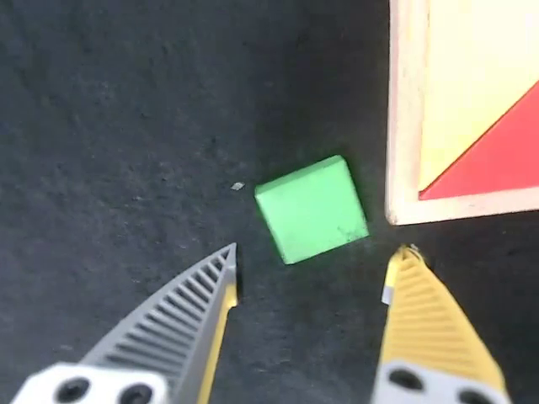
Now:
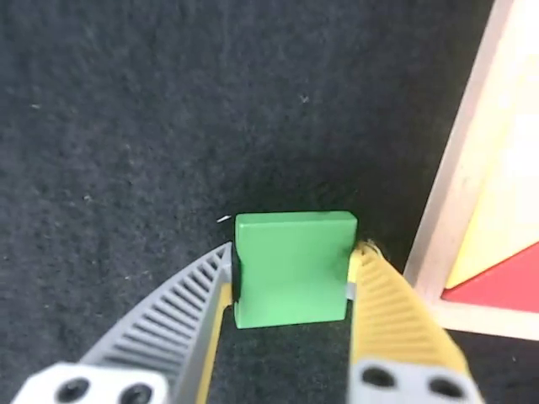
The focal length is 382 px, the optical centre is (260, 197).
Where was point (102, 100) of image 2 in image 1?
[125, 127]
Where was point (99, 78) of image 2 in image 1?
[118, 112]
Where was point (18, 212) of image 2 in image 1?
[95, 221]
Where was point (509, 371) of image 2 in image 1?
[504, 243]
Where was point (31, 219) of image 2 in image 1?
[105, 223]
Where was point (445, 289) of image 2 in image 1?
[419, 192]
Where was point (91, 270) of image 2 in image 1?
[157, 248]
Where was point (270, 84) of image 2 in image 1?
[239, 77]
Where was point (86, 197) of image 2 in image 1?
[136, 198]
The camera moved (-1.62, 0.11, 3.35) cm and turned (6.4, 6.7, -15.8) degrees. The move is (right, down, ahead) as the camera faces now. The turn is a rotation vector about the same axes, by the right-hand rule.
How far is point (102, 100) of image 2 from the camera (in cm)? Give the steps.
Same point in image 1: (125, 127)
Lens distortion: small
With the camera's turn undone = (125, 127) rotated by (-6.4, -6.7, 15.8) degrees = (96, 127)
Shift in y = 127 - 100 = 27 px
Pixels from centre = 127 - 197 = -70 px
Depth = (focal length * move down - pixels from centre * move ahead) / shift = (382 * 0.11 - (-70) * 3.35) / 27 = (42.02 - (-234.5)) / 27 = 276.52 / 27 = 10.2 cm
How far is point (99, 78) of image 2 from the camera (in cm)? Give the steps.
Same point in image 1: (118, 112)
Lens distortion: small
With the camera's turn undone = (118, 112) rotated by (-6.4, -6.7, 15.8) degrees = (93, 110)
Shift in y = 110 - 78 = 32 px
Pixels from centre = 110 - 197 = -87 px
Depth = (focal length * move down - pixels from centre * move ahead) / shift = (382 * 0.11 - (-87) * 3.35) / 32 = (42.02 - (-291.45)) / 32 = 333.47 / 32 = 10.4 cm
